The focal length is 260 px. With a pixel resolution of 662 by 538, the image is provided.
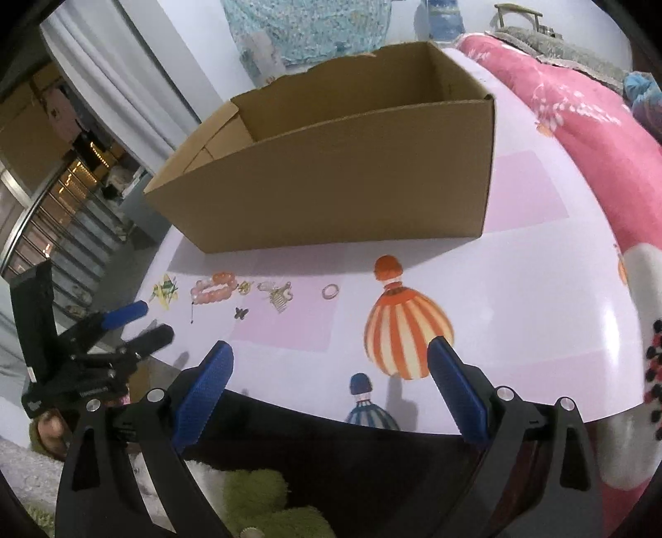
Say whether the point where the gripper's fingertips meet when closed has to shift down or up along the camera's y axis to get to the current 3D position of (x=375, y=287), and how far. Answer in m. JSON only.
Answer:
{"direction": "up", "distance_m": 0.026}

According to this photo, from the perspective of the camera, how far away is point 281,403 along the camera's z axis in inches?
6.51

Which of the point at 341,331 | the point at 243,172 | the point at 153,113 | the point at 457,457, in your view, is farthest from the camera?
the point at 153,113

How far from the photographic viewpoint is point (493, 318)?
140mm

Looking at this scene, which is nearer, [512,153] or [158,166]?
[512,153]

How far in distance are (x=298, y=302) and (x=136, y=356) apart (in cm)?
14.0

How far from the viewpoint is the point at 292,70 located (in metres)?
1.560

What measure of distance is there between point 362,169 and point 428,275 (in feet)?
0.291

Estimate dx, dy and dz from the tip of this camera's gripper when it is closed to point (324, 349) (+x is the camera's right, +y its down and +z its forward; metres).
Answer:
(-0.004, 0.018, 0.046)

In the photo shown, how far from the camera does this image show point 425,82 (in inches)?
9.31

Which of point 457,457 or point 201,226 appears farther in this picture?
point 201,226

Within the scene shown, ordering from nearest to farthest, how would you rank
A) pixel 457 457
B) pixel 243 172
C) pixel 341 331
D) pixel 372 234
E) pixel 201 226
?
pixel 457 457 → pixel 243 172 → pixel 341 331 → pixel 372 234 → pixel 201 226

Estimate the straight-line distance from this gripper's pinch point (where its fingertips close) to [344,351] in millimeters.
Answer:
46

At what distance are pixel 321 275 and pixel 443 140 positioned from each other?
0.456 feet

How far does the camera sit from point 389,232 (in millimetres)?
195

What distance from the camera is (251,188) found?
0.567ft

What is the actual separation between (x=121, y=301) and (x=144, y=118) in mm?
1170

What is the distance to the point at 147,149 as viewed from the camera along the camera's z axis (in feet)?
3.471

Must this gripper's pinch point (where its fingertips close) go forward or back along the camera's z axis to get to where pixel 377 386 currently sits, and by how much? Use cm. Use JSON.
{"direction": "forward", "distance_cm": 2.0}

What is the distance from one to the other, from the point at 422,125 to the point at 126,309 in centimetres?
30.5

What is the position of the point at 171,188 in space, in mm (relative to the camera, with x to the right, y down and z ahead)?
(-137, -74, 183)

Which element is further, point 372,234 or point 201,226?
point 201,226

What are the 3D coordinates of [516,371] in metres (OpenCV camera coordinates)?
(0.116, 0.060, 0.116)

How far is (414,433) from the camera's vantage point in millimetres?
125

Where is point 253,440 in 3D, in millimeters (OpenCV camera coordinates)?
(-57, 127, 157)

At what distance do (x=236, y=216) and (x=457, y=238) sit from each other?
0.606ft

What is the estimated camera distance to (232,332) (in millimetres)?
214
